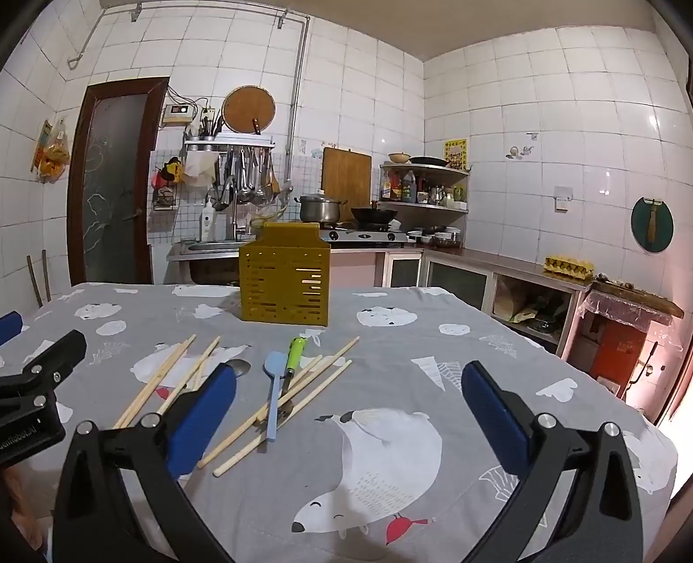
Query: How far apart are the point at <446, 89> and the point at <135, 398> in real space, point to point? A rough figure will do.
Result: 112in
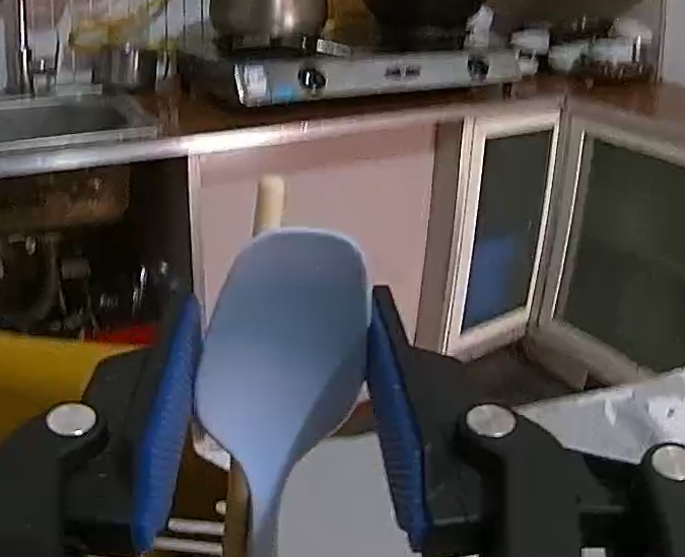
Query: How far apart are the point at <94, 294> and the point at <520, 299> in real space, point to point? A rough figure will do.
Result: 41in
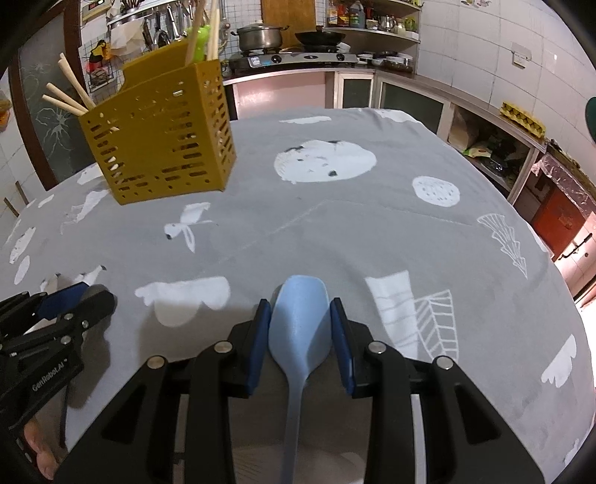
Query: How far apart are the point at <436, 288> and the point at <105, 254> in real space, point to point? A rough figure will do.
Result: 11in
